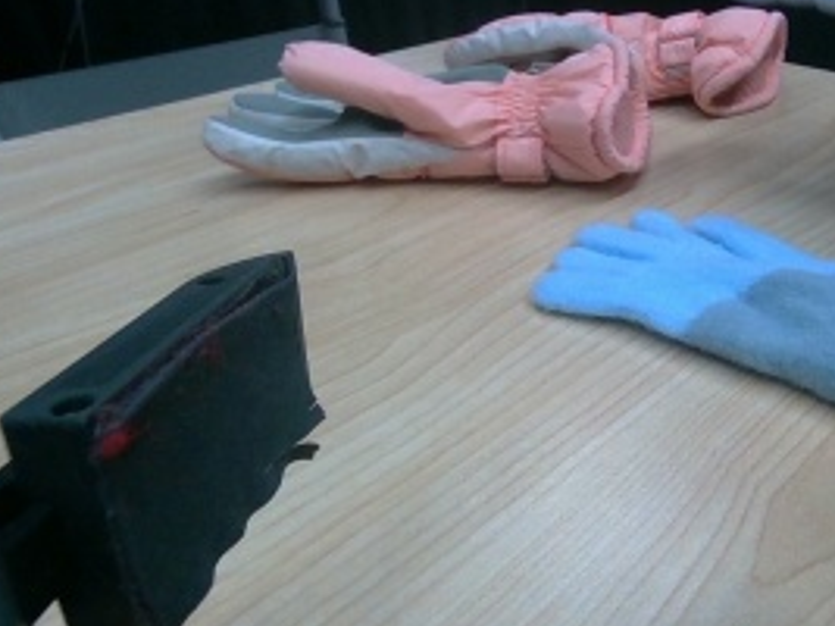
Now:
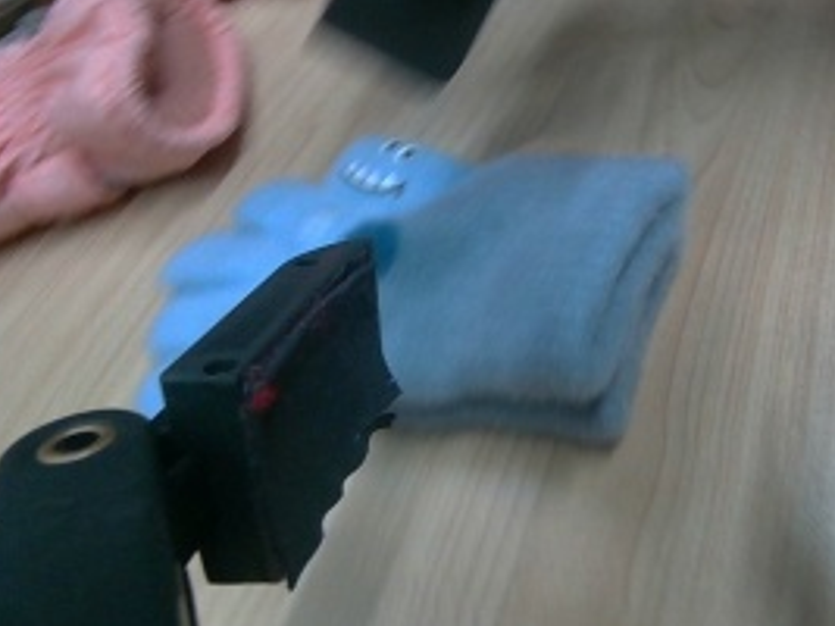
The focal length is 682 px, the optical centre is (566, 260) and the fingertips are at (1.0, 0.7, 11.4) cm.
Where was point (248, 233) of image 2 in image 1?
[640, 231]
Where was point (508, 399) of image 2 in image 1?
[814, 382]
